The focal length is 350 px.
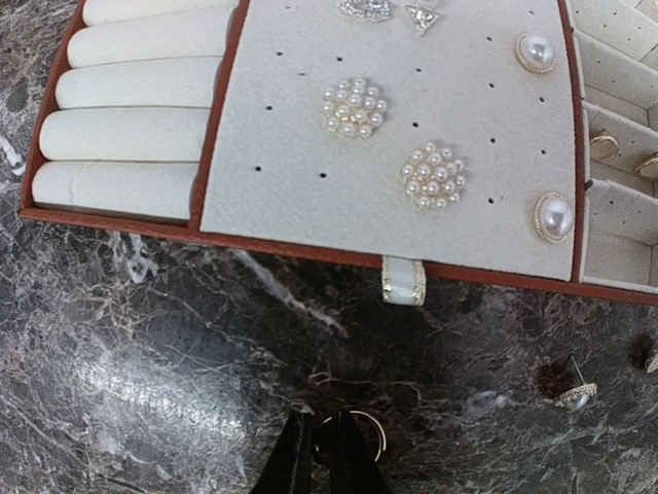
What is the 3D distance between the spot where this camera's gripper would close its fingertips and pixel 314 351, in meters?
0.023

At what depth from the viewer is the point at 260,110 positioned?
74 mm

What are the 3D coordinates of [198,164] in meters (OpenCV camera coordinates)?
(-0.027, -0.019, 0.076)

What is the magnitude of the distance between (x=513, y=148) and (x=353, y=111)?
39 millimetres

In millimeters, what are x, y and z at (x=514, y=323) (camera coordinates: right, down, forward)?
(59, 23, 94)

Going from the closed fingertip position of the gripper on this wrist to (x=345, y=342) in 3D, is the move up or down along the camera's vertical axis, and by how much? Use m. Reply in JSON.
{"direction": "up", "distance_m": 0.026}

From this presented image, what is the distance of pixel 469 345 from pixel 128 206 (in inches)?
3.94

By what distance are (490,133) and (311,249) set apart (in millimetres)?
49

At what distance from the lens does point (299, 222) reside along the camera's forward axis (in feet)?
0.239

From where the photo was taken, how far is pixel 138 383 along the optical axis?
99mm

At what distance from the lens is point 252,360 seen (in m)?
0.097

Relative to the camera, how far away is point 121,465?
9.9cm

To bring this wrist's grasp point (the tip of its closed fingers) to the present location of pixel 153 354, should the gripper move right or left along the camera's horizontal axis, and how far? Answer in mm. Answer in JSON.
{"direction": "left", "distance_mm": 52}

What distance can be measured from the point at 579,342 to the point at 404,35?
0.352ft

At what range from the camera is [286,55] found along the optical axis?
2.93 inches

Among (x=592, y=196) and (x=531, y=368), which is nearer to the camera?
(x=592, y=196)

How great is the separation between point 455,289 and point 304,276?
4.3cm

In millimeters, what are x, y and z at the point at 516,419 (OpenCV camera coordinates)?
(64, 56, 93)

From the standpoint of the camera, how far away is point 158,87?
3.08 inches

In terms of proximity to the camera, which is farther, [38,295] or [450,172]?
[38,295]

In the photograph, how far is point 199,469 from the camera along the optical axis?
0.320 ft

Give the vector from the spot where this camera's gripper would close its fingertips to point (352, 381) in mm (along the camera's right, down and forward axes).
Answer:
(9, -14, 2)

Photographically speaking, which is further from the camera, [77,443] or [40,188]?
[77,443]

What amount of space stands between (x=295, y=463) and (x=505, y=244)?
0.067 m

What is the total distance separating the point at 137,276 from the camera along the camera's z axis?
99mm
